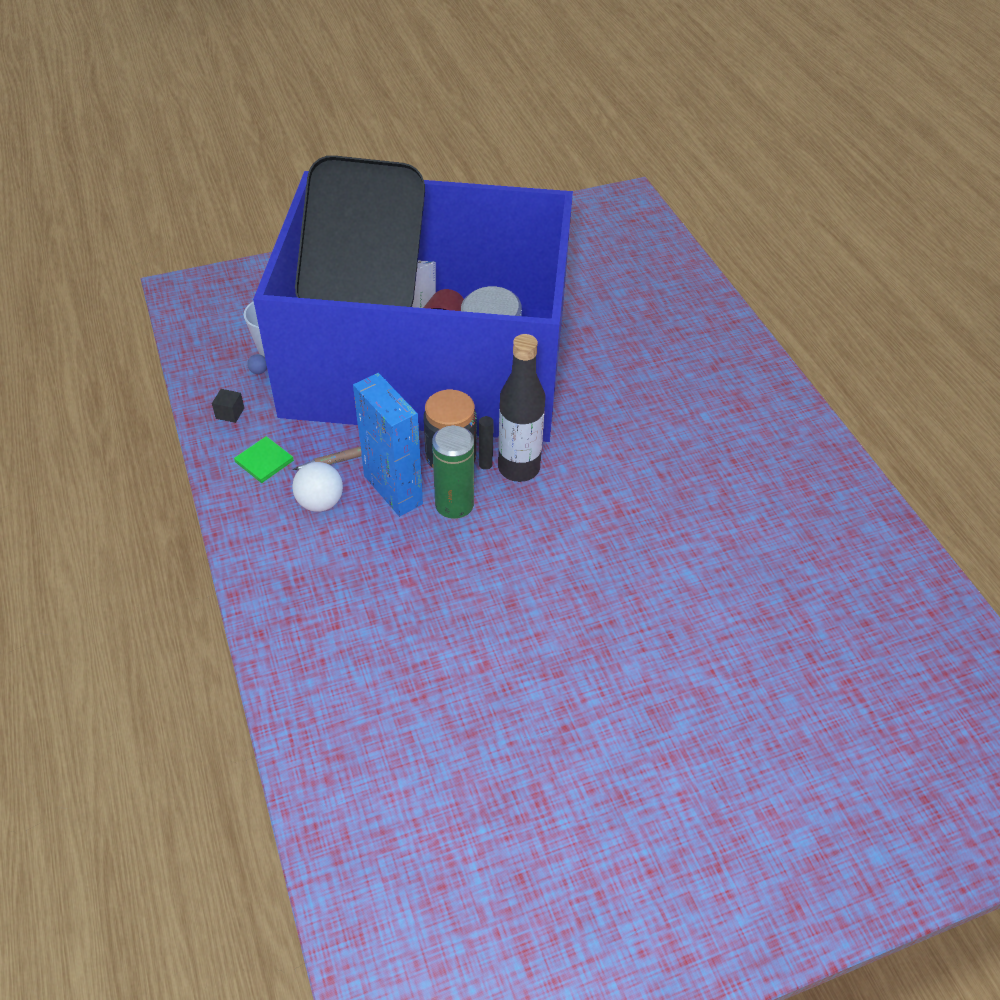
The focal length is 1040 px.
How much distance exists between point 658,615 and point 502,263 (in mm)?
634

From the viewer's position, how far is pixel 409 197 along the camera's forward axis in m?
1.44

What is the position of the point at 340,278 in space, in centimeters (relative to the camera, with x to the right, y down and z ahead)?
(-22.0, -30.6, 143.8)

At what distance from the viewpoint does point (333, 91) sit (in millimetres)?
3317

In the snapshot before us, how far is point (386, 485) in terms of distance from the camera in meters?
1.39

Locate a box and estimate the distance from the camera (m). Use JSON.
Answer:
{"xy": [389, 443], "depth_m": 1.308}

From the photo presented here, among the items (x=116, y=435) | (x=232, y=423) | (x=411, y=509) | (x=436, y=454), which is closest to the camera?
(x=436, y=454)

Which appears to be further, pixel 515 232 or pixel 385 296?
pixel 515 232

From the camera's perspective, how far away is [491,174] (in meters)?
3.03

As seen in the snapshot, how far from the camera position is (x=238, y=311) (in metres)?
1.68

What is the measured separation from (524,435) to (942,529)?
4.061ft

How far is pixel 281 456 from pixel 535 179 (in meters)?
1.83

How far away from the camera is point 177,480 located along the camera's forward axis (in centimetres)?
225.8

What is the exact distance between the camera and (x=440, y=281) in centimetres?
166.7

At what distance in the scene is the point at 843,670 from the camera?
49.99 inches

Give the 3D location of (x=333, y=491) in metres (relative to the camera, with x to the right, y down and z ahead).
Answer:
(-0.220, -0.011, 1.376)

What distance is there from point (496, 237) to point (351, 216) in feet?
0.82

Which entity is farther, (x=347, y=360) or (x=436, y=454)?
(x=347, y=360)

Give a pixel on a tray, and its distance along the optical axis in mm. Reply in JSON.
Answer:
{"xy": [360, 231], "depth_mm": 1441}
